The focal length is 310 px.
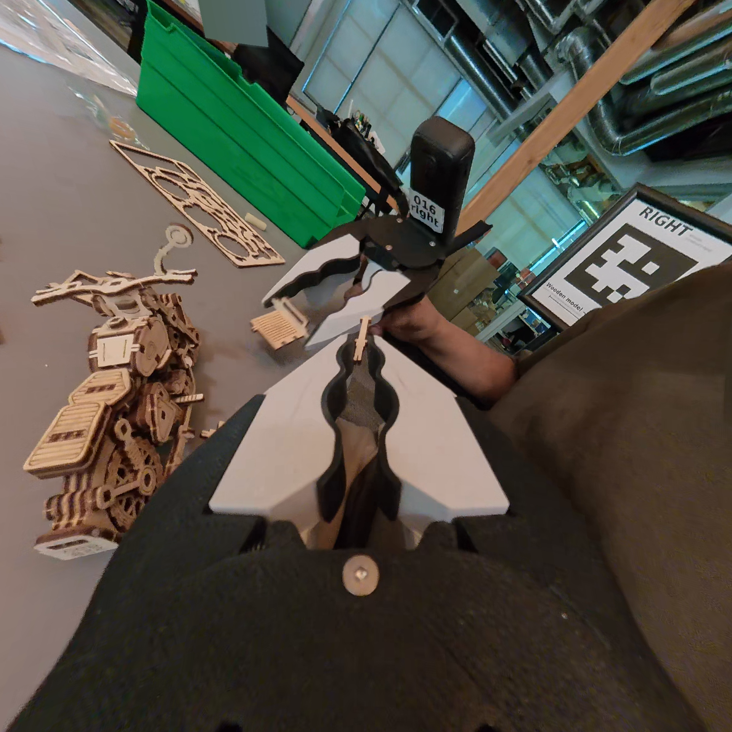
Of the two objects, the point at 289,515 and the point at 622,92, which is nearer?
the point at 289,515

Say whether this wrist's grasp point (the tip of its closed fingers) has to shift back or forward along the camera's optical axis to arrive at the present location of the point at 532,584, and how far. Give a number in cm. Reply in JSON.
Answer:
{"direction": "back", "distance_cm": 10.3}

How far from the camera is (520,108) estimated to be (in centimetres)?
403.0

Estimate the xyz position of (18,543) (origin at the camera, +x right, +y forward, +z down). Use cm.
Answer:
(-11.2, 9.9, 5.7)

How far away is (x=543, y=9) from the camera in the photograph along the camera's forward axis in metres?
2.98

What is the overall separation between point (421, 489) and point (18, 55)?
50.9 cm

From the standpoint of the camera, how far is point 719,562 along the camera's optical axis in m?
0.14

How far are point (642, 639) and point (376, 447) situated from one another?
0.738 ft

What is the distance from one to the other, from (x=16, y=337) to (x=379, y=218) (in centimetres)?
25.4

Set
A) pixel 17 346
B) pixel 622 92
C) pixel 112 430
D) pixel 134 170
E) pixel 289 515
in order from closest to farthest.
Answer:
pixel 289 515 → pixel 112 430 → pixel 17 346 → pixel 134 170 → pixel 622 92

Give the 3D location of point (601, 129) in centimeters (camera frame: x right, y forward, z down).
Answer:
(231.4, 302.4, -232.6)

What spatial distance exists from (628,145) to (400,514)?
432.3cm

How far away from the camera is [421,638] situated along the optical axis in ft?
0.14

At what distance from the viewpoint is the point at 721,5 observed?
1.59 m

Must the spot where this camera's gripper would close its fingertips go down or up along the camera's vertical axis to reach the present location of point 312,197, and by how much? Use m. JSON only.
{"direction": "up", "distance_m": 0.209}

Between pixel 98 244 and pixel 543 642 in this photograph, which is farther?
pixel 98 244

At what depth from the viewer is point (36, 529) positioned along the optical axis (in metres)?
0.10

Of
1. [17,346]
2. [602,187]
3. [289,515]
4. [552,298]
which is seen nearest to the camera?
[289,515]

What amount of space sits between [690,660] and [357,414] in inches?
8.69

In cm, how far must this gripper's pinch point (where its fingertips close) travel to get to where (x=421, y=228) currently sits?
18.1

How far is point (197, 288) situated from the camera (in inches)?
9.41

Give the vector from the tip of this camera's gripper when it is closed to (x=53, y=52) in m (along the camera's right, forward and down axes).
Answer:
(-0.338, 0.179, -0.325)

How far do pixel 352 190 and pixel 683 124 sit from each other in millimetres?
3523

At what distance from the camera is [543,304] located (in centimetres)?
72.0

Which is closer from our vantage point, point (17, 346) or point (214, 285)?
point (17, 346)

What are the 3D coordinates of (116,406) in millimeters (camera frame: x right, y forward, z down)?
(-87, 107, 14)

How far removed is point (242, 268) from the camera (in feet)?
0.99
